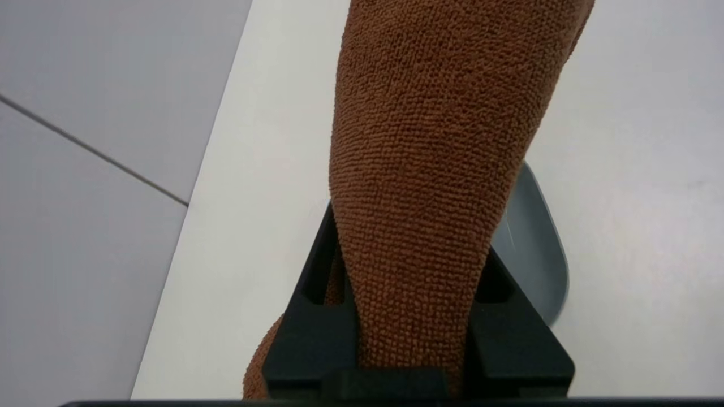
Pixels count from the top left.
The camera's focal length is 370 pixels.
* **the terry cloth located at column 430, row 169 → point column 150, row 100 length:** 32.1 centimeters.
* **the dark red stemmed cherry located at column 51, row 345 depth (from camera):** Can't see any dark red stemmed cherry.
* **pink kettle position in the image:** Not in view.
